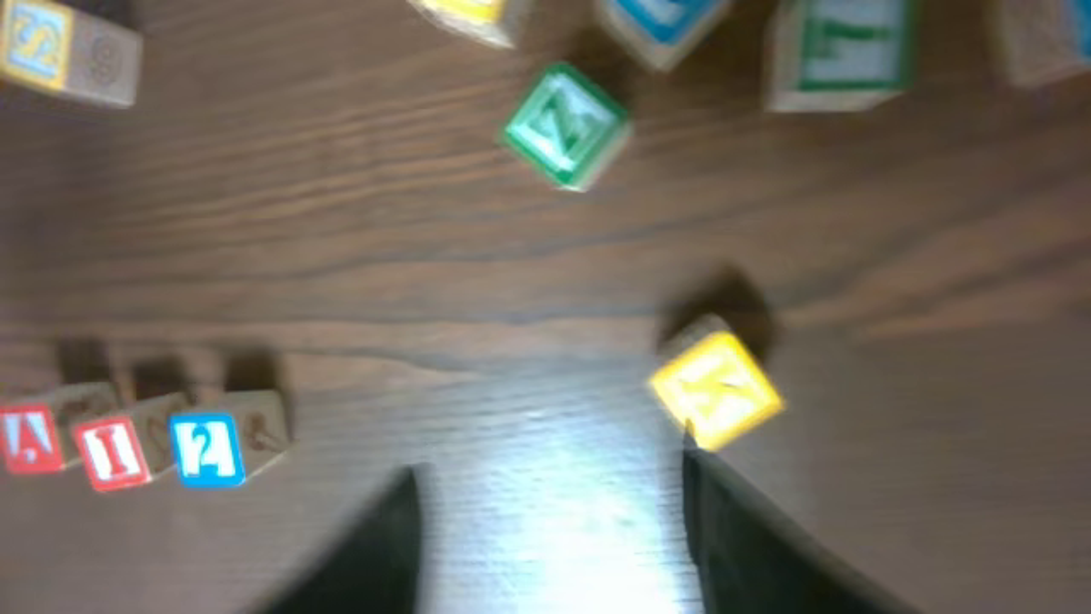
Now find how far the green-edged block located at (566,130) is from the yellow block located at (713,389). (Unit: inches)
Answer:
Looks like 3.7 inches.
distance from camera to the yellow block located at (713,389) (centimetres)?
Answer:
The camera is 17.8 centimetres from the yellow block located at (713,389).
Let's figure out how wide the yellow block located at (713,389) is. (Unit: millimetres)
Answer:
31 millimetres or so.
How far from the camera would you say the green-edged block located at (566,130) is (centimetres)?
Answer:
17.3 centimetres, roughly.
